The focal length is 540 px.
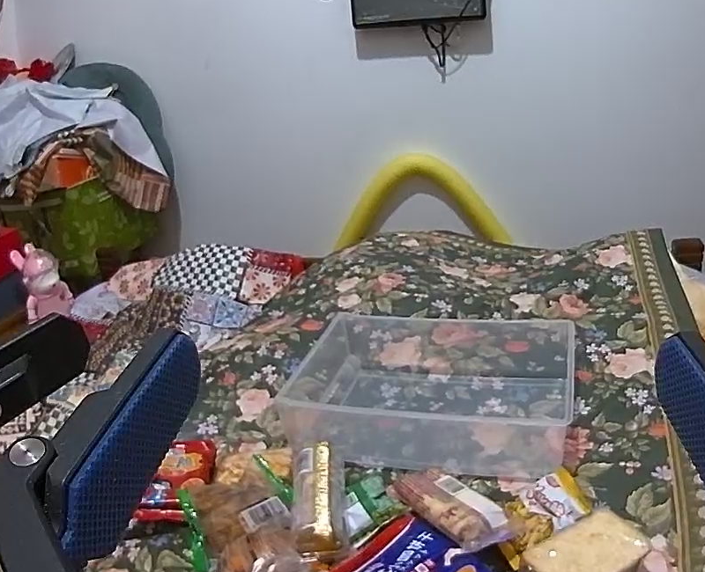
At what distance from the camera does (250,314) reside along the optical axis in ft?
3.79

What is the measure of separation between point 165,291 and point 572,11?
52.38 inches

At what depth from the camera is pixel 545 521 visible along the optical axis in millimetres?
345

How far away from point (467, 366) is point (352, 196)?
1245 mm

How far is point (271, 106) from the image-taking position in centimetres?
169.7

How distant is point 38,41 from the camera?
1.83m

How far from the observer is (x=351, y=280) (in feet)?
2.69

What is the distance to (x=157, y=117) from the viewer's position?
1755 mm

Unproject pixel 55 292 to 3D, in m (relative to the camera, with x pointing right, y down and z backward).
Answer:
(-0.668, 0.042, -1.101)

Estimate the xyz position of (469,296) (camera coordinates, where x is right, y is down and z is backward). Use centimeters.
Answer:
(15.7, 1.5, -72.7)

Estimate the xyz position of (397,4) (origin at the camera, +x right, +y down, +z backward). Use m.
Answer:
(0.112, -0.784, -1.381)

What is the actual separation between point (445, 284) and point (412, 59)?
997 mm

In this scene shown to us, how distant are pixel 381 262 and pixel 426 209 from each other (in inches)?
35.32

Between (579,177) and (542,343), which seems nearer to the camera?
(542,343)

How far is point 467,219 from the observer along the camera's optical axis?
1688mm

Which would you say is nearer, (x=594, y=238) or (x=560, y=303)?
(x=560, y=303)

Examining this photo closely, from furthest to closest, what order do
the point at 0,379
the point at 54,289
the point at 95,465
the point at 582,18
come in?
the point at 582,18 → the point at 54,289 → the point at 0,379 → the point at 95,465

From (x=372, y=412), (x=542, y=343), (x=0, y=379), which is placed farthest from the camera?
(x=542, y=343)

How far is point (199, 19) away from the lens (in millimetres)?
1627

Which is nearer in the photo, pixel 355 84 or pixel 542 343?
pixel 542 343

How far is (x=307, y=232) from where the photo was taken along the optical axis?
185.8cm

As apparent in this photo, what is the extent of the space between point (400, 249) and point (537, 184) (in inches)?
33.18

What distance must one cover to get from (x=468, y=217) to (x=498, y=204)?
0.342 ft
